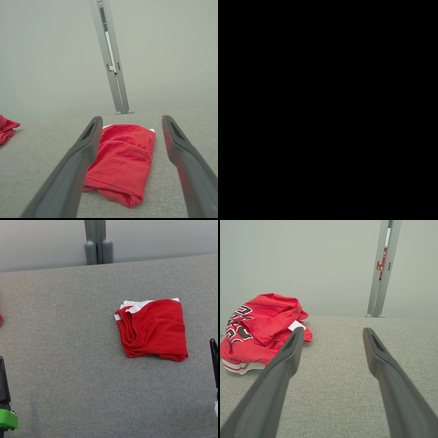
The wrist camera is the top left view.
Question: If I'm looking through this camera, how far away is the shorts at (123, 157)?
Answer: The shorts at (123, 157) sits about 25 centimetres away.

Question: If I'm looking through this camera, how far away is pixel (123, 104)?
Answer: Pixel (123, 104) sits about 81 centimetres away.

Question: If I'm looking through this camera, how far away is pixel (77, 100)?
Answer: Pixel (77, 100) sits about 88 centimetres away.

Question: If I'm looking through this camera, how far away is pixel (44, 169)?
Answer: Pixel (44, 169) sits about 34 centimetres away.

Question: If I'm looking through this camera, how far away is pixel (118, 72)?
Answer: Pixel (118, 72) sits about 75 centimetres away.

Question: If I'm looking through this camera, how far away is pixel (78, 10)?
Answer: Pixel (78, 10) sits about 67 centimetres away.

